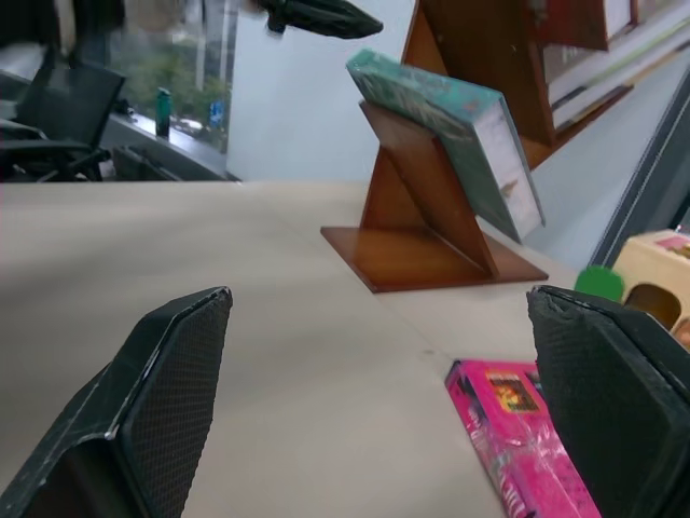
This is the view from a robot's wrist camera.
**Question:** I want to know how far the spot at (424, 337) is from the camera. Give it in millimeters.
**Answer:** The camera is 394 millimeters from the spot at (424, 337).

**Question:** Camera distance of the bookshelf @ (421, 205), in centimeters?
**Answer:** 57.2 centimeters or so.

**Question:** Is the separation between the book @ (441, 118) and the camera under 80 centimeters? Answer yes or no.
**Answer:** yes

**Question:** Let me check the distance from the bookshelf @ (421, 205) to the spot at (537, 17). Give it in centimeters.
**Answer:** Estimated: 26.5 centimeters.

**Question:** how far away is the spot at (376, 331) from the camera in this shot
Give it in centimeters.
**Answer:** It's 39.1 centimeters away.

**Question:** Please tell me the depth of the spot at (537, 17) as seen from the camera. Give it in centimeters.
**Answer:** Estimated at 34.5 centimeters.

